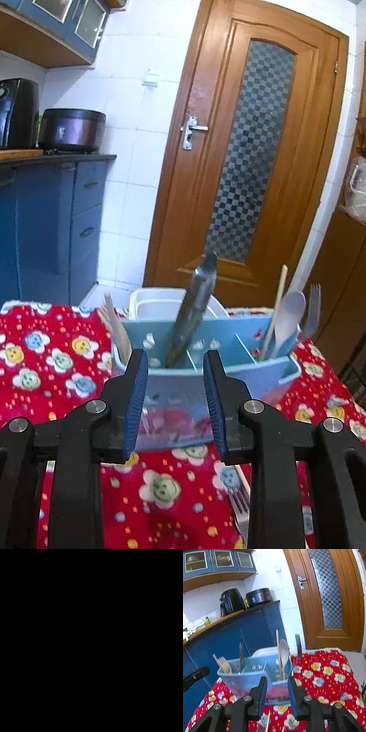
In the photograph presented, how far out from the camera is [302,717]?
57 mm

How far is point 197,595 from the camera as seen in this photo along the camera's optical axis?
2.860 feet

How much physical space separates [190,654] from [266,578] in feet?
4.371

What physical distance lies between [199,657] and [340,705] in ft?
2.398

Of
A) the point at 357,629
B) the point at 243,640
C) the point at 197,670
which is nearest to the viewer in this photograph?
the point at 197,670

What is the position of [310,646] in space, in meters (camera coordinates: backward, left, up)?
(-1.447, -0.531, -0.081)

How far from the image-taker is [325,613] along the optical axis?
1139 mm

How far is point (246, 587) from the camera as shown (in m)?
1.494

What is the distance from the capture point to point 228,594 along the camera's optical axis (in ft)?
2.988

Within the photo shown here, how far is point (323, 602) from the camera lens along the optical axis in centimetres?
109.5

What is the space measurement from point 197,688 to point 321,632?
4.768ft

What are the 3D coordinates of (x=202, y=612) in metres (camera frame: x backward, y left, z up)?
(-0.952, 0.838, 0.351)

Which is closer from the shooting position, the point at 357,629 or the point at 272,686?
the point at 272,686

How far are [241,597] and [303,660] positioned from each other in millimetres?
1000

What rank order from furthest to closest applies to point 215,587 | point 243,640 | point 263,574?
point 263,574 > point 215,587 > point 243,640

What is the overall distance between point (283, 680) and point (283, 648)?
0.230 ft

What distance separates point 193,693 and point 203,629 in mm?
434

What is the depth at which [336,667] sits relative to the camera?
305 millimetres

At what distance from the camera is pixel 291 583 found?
1183 mm

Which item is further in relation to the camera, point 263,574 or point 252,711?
point 263,574

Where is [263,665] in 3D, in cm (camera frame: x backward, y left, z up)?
(-26.5, 2.9, -6.5)

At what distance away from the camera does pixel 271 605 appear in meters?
1.261

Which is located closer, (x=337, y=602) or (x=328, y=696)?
(x=328, y=696)
